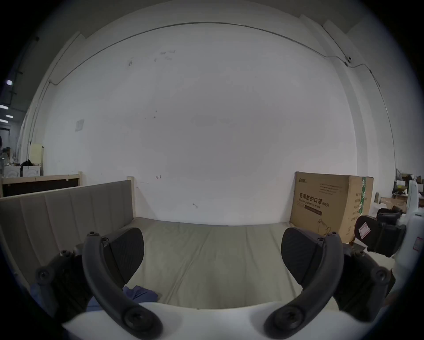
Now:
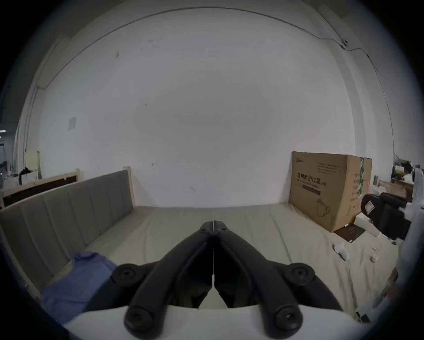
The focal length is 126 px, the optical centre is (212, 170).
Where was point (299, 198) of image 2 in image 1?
[300, 218]
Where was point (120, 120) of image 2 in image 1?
[128, 130]
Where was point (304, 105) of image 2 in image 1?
[308, 125]
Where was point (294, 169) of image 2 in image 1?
[296, 189]
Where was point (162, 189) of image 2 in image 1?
[164, 202]
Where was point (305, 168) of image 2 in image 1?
[308, 188]
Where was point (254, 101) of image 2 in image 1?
[260, 121]
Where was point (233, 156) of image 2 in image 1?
[236, 174]
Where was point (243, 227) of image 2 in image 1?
[244, 246]
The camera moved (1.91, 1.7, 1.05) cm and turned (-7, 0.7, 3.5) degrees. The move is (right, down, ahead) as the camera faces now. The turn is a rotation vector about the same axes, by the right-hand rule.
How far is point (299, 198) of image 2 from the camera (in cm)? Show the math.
In image 1: (300, 218)
Lens distortion: too large to triangulate
Depth by eye ≈ 92.1 cm
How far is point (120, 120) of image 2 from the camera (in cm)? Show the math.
In image 1: (128, 130)
Lens distortion: too large to triangulate
Depth by eye ≈ 93.6 cm
